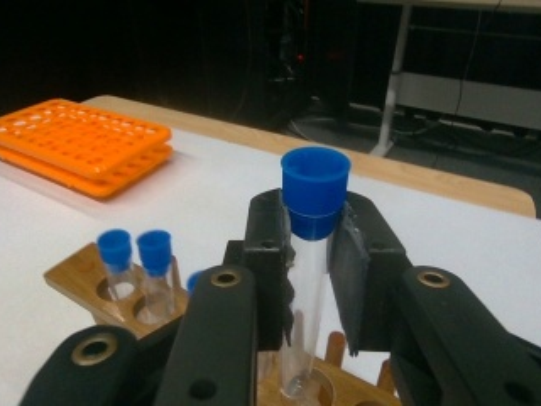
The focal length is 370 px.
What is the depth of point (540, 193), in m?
1.53
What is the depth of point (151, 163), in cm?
45.8
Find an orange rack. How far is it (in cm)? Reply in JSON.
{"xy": [92, 148], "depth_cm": 43.3}
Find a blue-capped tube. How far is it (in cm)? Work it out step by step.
Position in the image: (154, 241)
Opposite edges: (154, 230), (156, 322)
Apparent size = √((156 − 154)² + (322 − 230)²) = 92 px
True size ≈ 4.7 cm
Depth = focal length × true size / apparent size = 370 × 4.7 / 92 = 18.9 cm
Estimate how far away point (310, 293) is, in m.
0.09
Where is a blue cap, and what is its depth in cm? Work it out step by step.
Position in the image: (315, 166)
Opposite edges: (315, 148), (315, 239)
Apparent size = 239 − 148 = 91 px
True size ≈ 2.0 cm
Depth = focal length × true size / apparent size = 370 × 2.0 / 91 = 8.1 cm
